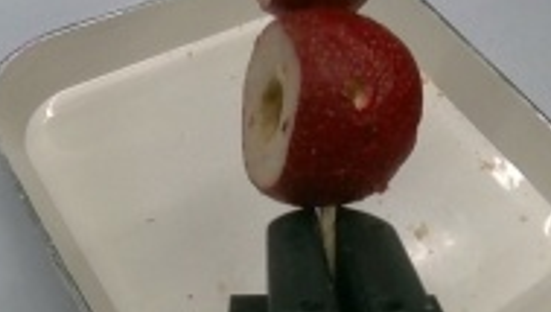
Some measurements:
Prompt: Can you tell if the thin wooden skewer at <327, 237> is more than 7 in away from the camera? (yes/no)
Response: No.

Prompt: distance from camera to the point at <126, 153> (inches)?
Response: About 7.5 in.

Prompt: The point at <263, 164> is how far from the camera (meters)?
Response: About 0.102 m.

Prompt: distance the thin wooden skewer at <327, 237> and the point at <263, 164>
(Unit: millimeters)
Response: My estimate is 15 mm.

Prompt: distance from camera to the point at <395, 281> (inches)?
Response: Close to 3.2 in.

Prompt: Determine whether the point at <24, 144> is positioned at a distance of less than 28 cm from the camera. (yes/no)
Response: Yes.

